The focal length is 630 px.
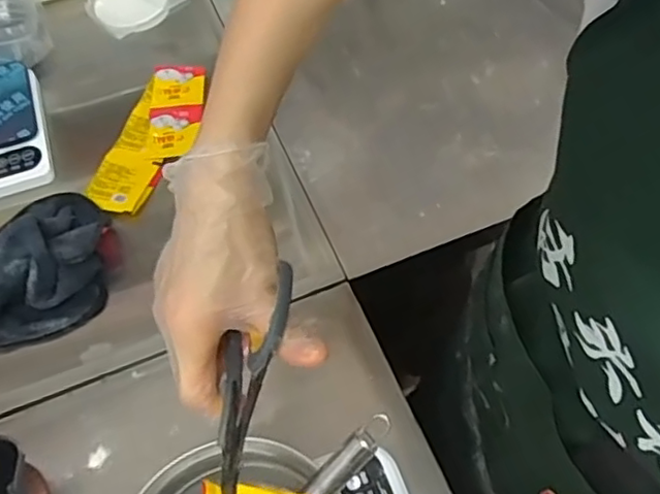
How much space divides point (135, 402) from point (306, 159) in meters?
0.31

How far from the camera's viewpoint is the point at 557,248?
318mm

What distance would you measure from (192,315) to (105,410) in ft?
0.96

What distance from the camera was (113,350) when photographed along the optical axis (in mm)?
606

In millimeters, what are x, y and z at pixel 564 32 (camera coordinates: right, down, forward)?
(313, -289, 809)

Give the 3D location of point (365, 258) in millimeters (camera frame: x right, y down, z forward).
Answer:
(36, 8, 658)

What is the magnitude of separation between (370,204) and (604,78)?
1.393 feet

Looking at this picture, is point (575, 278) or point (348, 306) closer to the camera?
point (575, 278)

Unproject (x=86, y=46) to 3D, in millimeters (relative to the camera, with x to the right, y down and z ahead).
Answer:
(-321, -266, 794)

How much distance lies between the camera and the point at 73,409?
1.892ft

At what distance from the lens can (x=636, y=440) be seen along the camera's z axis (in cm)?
31.1

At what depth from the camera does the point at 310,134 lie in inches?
28.63

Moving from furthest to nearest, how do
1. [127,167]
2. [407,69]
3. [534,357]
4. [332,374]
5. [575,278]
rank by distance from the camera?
1. [407,69]
2. [127,167]
3. [332,374]
4. [534,357]
5. [575,278]

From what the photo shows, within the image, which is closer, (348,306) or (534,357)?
(534,357)

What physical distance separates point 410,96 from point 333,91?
0.321ft

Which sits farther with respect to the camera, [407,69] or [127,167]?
[407,69]

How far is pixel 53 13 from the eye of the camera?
849 mm

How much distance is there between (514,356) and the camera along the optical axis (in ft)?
1.51

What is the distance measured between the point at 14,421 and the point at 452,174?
19.41 inches

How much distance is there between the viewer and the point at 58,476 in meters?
0.55

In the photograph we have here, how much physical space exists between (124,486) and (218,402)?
24.7 centimetres

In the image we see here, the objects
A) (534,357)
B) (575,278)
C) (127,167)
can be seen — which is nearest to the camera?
(575,278)

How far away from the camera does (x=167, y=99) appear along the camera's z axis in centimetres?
74.7
